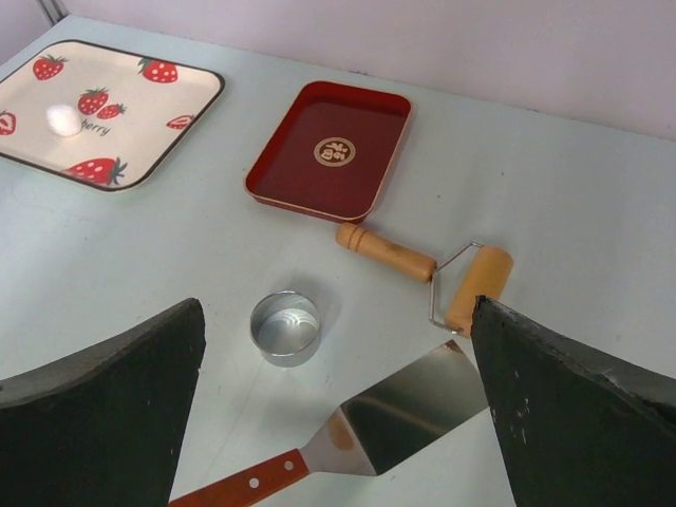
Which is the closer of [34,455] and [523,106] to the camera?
[34,455]

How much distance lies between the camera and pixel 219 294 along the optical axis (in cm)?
50.0

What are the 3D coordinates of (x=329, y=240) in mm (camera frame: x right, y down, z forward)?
(-11, -15, 533)

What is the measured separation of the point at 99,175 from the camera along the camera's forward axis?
60.9cm

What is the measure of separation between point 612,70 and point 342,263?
1.406 feet

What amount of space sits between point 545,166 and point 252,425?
469mm

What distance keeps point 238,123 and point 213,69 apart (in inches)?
5.76

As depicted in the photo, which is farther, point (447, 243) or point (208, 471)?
point (447, 243)

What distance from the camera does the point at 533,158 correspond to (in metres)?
0.590

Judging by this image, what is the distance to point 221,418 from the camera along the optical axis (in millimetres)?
425

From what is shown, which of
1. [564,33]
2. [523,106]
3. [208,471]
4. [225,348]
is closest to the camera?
[208,471]

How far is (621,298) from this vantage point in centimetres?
47.3

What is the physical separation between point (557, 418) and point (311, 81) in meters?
0.683

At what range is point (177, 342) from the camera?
126mm

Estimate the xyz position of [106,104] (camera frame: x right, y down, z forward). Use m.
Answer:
(-0.356, -0.229, 0.694)

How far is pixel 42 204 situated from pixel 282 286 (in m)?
0.349

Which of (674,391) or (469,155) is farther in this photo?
(469,155)

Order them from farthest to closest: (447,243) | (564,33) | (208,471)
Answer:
(564,33) → (447,243) → (208,471)

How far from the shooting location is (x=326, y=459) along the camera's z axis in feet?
1.287

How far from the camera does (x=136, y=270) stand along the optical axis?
52.2 centimetres

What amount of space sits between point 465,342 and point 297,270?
19.5 cm

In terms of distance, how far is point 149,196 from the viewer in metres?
0.585

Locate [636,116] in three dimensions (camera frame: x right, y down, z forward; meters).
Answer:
(0.405, -0.185, 0.611)
